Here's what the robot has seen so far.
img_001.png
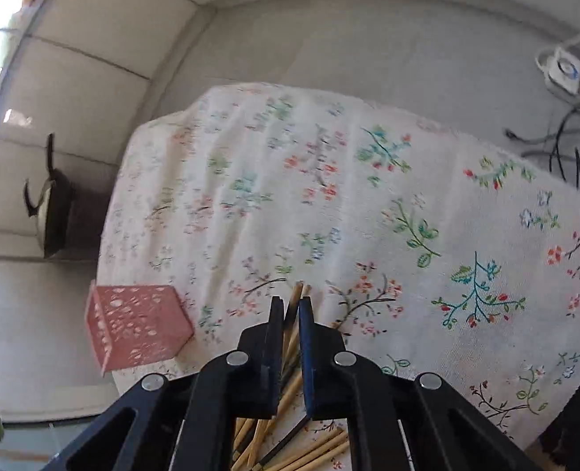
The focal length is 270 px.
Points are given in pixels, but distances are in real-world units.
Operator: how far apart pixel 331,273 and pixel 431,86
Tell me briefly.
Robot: ~423 mm
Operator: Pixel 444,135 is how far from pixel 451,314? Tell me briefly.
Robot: It comes to 111 mm.
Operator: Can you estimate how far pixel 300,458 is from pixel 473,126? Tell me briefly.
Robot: Estimated: 496 mm.
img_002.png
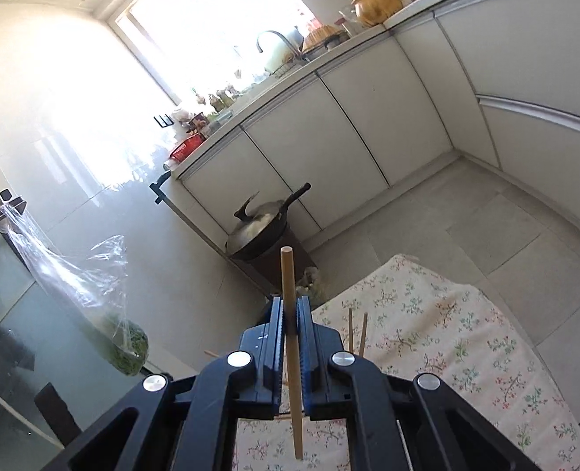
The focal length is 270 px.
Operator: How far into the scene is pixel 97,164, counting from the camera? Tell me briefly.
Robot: It's 769 mm away.
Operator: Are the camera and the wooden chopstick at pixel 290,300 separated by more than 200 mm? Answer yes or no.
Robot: No
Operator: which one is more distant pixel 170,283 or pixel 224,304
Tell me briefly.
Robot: Pixel 224,304 is farther.
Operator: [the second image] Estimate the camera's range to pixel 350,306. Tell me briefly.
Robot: Its depth is about 602 mm.
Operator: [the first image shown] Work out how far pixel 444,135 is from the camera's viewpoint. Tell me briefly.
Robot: Its depth is about 146 mm.
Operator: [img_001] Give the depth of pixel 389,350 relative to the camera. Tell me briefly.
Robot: Its depth is about 153 mm.
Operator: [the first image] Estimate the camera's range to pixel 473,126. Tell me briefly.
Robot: 344 mm.
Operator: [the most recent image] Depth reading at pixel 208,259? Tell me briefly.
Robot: 1122 mm.
